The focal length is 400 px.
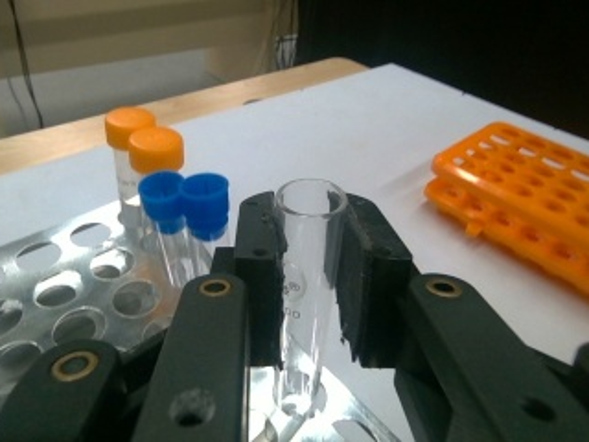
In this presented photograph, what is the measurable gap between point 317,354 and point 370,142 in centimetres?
35.8

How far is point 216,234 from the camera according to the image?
5.27 inches

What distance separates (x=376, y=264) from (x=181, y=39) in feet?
5.690

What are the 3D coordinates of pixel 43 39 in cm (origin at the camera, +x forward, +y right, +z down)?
(125.0, -82.9, -60.0)

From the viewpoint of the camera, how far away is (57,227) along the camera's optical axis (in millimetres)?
180

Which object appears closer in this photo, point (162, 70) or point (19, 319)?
point (19, 319)

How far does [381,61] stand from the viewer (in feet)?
4.584

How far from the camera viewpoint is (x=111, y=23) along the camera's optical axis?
4.481 ft

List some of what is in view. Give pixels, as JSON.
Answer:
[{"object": "uncapped clear glass tube", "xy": [306, 267]}]

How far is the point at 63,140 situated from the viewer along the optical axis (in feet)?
1.328

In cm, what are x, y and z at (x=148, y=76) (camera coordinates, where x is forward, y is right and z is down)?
(214.5, -80.8, -79.9)

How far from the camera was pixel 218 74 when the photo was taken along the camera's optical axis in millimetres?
2196

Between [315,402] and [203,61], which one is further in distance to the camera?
[203,61]

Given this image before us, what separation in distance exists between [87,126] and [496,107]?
50.7 centimetres

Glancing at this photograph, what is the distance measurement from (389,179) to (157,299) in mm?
276

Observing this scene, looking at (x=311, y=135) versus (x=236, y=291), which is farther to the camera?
(x=311, y=135)

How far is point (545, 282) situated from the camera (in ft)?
0.992

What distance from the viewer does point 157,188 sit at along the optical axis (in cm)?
13.3
